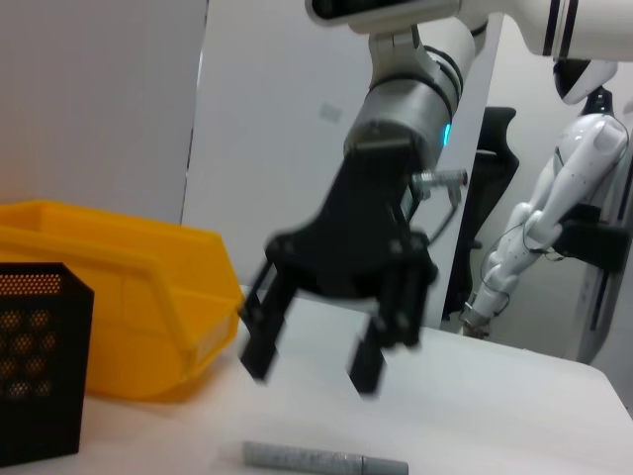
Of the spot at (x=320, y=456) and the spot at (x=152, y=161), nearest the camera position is the spot at (x=320, y=456).
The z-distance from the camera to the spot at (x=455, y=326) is 7.5 feet.
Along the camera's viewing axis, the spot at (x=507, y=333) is 8.5 feet out.
